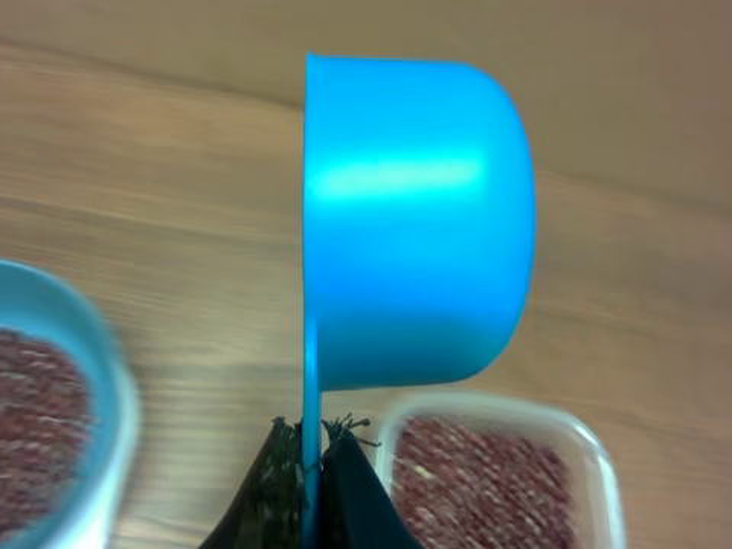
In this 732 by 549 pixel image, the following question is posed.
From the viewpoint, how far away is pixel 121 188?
0.399 meters

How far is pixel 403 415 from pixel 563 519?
0.131 metres

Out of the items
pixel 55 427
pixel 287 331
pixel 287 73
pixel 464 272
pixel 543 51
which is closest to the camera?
pixel 464 272

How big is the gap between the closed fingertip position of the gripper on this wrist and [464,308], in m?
0.039

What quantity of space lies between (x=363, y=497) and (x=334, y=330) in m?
0.036

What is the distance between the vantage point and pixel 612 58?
1.395 feet

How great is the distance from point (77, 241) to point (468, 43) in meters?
0.358

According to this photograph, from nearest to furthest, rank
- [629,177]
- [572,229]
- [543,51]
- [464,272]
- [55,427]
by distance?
[464,272]
[55,427]
[543,51]
[572,229]
[629,177]

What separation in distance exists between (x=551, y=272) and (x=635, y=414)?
0.139 m

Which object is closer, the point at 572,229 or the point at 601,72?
the point at 601,72

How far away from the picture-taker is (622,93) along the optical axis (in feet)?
1.496

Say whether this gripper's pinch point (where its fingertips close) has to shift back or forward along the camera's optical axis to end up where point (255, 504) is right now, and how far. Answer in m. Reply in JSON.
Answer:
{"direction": "back", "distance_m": 0.032}

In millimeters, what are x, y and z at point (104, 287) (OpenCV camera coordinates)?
(-200, 10, 361)

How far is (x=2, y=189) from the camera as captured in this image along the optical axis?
37.0 centimetres

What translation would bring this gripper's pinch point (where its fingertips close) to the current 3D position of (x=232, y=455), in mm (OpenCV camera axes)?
(-85, 92, 243)

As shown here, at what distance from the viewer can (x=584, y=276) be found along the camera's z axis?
0.489 m

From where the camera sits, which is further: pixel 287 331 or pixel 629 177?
pixel 629 177

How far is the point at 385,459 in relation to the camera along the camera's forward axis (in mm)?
295

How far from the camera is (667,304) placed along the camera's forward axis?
501 millimetres

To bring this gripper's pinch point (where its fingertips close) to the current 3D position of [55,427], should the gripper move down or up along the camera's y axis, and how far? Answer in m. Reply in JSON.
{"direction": "down", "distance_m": 0.054}

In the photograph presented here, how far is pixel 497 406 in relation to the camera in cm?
33.2

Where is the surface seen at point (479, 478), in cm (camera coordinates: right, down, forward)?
(7.3, 13.2, 32.8)

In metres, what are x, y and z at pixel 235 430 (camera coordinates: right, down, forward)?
(-0.093, 0.111, 0.345)

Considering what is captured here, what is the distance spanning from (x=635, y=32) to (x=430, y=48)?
158 mm

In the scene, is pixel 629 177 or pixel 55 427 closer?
pixel 55 427

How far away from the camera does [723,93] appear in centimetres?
45.1

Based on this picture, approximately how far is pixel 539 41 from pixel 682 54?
11.5cm
